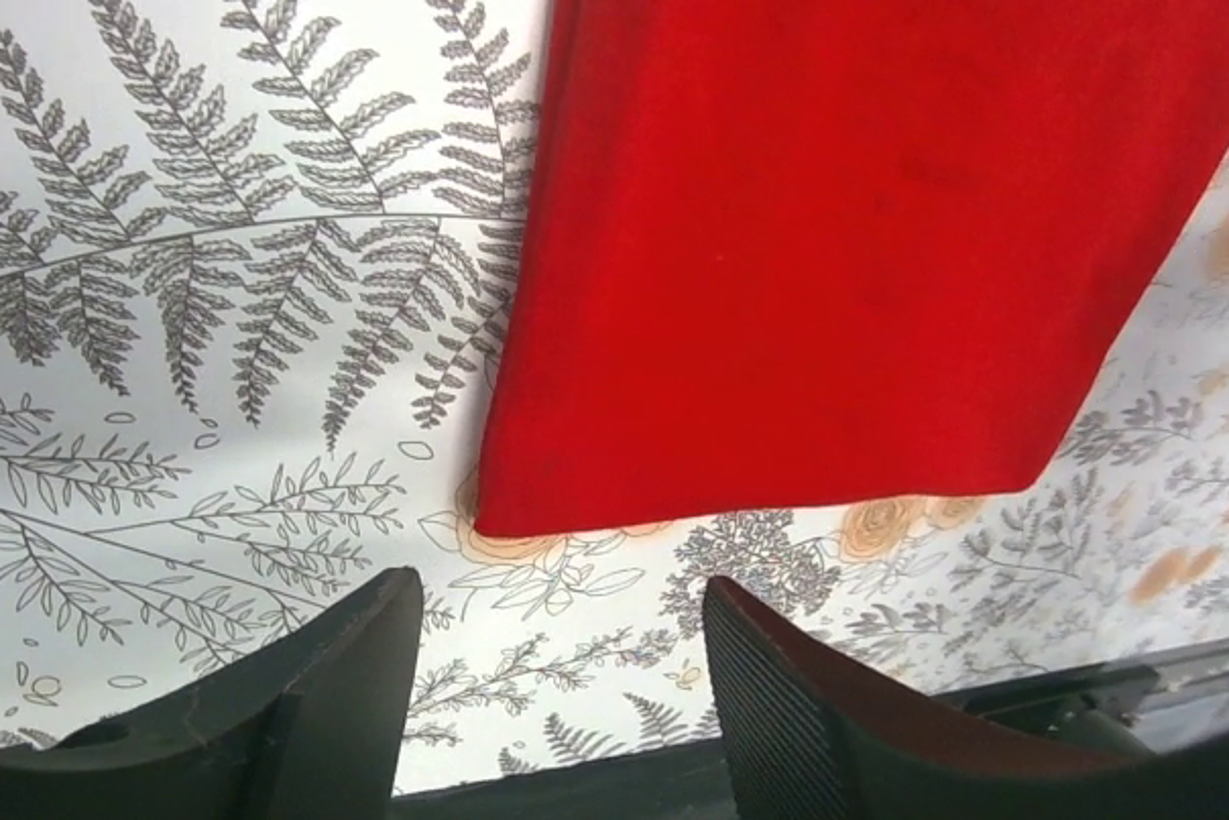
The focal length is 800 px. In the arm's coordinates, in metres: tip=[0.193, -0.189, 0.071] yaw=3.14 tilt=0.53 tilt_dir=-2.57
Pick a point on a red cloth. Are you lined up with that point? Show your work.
Red cloth: pixel (847, 243)
Going straight down, the gripper lands at: (449, 446)
Gap right in the picture ≈ 0.102 m
Gap up in the picture ≈ 0.039 m
Picture right, in the arm's axes = (cos(yaw), sin(yaw)) = (cos(3.14), sin(3.14)) = (-1.000, 0.002)
Picture up, in the arm's axes = (-sin(yaw), cos(yaw)) = (-0.002, -1.000)
Move = gap right × picture right + gap up × picture up = 0.102 × (-1.000, 0.002) + 0.039 × (-0.002, -1.000) = (-0.102, -0.039) m
New position = tip + move = (0.193, -0.189) + (-0.102, -0.039) = (0.091, -0.228) m
Distance to move = √((-0.102)² + (-0.039)²) = 0.109 m
Lined up (within 0.02 m)? 0.109 ≥ 0.02, so no
